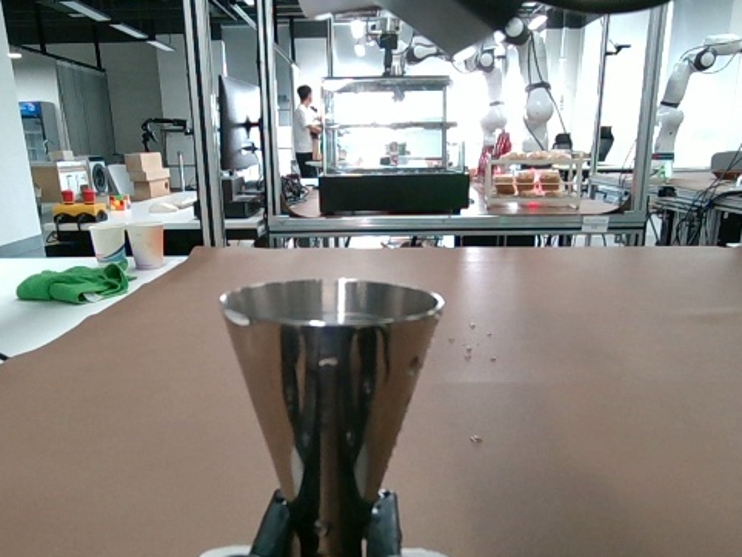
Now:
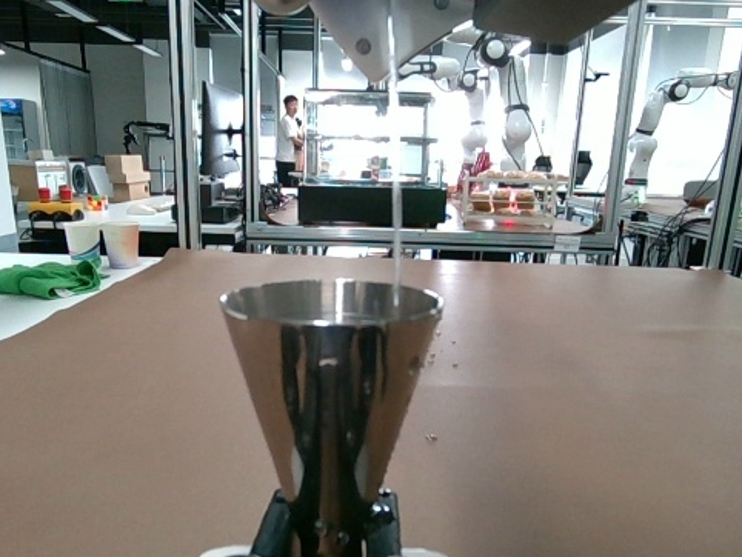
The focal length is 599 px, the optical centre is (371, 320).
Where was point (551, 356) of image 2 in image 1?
[592, 346]
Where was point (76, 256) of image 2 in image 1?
[102, 258]
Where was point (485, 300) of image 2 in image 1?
[514, 288]
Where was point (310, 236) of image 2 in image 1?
[331, 227]
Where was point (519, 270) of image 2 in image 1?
[548, 254]
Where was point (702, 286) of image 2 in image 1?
out of view
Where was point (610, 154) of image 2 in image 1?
[637, 129]
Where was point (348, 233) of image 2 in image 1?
[370, 222]
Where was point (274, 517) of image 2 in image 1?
on the gripper
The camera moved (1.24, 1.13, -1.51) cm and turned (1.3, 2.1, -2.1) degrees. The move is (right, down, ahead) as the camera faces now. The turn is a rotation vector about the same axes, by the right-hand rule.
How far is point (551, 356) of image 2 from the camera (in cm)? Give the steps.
In image 1: (592, 346)
Lens distortion: small
Without the rotation = (592, 346) rotated by (-1.3, -2.1, 2.1) degrees = (566, 367)
Parallax in x = 566 - 551 = 15 px
Pixels from centre = 566 - 371 = 195 px
Depth = (focal length * move right - pixels from centre * move ahead) / parallax = (599 * 1.24 - 195 * (-1.51)) / 15 = (742.76 - (-294.45)) / 15 = 1037.21 / 15 = 69.1 cm
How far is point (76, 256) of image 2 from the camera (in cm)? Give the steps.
In image 1: (102, 258)
Lens distortion: small
Without the rotation = (102, 258) rotated by (-1.3, -2.1, 2.1) degrees = (78, 260)
Parallax in y = 260 - 256 = 4 px, too small to triangulate
Estimated depth ~ 117.1 cm
